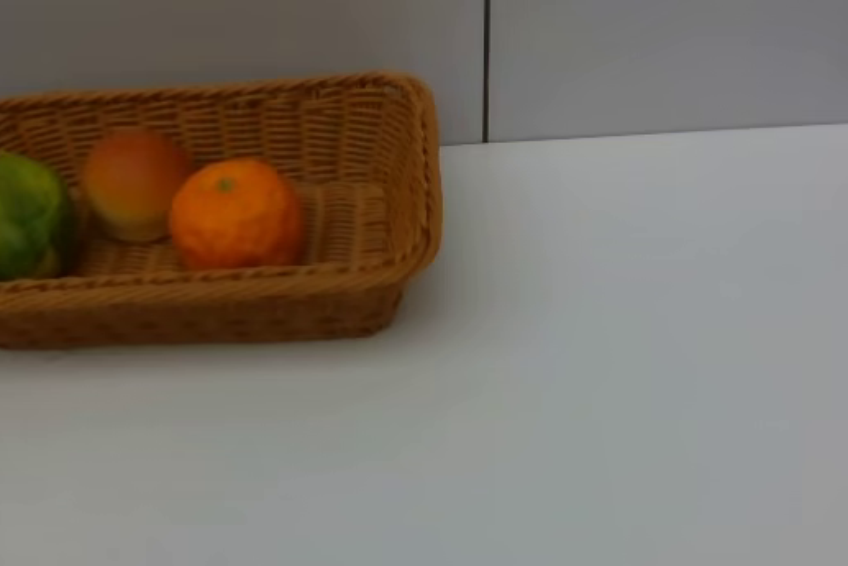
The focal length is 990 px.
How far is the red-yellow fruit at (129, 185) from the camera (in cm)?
60.1
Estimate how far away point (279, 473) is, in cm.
48.9
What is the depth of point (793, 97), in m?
0.649
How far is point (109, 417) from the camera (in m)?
0.526
